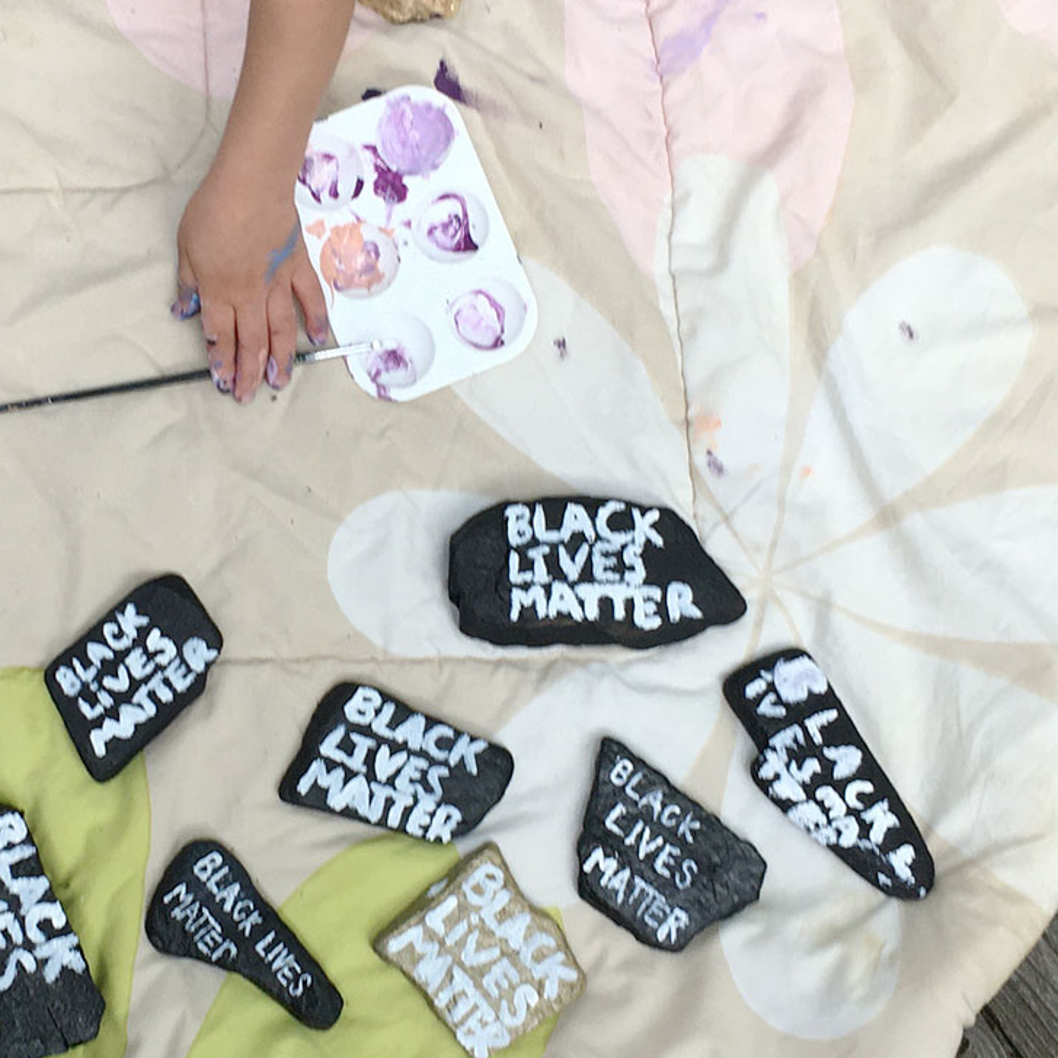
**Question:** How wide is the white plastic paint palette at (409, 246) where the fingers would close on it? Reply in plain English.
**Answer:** About 10.4cm.

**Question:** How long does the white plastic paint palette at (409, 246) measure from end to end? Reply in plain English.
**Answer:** About 16.2cm.

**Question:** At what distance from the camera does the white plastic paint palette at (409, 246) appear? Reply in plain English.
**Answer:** Somewhere near 102.2cm.

